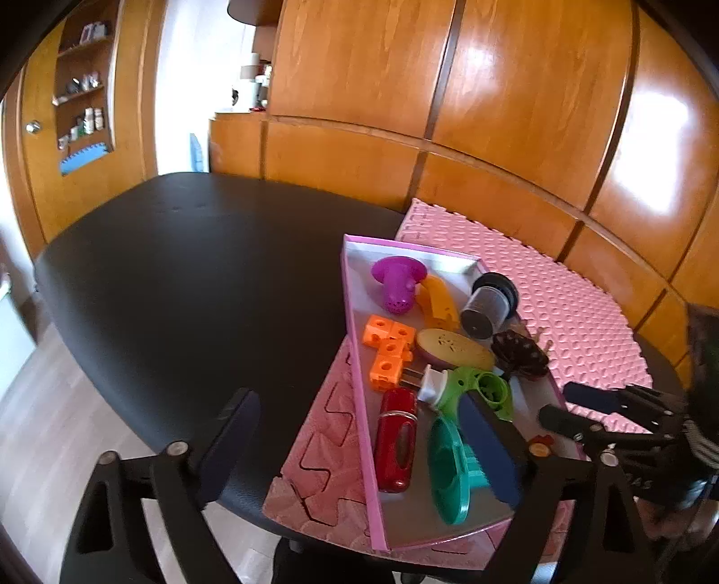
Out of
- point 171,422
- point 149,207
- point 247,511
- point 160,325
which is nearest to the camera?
point 247,511

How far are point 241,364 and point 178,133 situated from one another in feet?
5.497

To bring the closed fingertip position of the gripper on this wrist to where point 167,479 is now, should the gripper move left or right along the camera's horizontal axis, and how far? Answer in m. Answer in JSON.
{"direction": "left", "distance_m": 0.051}

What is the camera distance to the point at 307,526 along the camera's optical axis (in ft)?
0.418

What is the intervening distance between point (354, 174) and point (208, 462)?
609mm

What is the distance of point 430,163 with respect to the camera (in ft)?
1.610

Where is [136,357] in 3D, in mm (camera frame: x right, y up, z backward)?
(-227, -45, -215)

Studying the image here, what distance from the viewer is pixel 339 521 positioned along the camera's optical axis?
13.3 cm

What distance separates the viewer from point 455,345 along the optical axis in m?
0.216

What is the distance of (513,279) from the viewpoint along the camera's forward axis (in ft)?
1.276

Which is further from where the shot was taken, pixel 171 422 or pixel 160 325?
pixel 160 325

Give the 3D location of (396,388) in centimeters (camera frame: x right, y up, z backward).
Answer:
(2.7, -5.2, -18.7)

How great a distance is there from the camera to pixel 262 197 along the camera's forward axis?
517 millimetres

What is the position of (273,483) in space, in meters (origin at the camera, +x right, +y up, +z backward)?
(-0.052, -0.106, -0.144)

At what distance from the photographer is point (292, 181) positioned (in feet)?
2.009

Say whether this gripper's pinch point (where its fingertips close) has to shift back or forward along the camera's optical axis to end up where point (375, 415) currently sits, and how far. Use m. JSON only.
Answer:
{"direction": "forward", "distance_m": 0.056}

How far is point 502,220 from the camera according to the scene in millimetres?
511

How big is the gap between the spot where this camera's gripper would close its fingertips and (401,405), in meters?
0.059

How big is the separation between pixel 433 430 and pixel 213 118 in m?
0.939

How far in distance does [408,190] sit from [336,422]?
1.679 ft

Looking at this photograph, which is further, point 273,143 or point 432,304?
point 273,143

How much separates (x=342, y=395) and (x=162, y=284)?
0.277m

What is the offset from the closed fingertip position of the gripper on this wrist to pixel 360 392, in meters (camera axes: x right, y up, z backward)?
(0.002, -0.015, -0.039)

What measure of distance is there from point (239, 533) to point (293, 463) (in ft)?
1.883

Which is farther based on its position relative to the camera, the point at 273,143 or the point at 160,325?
the point at 273,143

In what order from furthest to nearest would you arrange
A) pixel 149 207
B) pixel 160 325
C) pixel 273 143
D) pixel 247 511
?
pixel 273 143 > pixel 149 207 > pixel 160 325 > pixel 247 511

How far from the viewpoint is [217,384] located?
212 millimetres
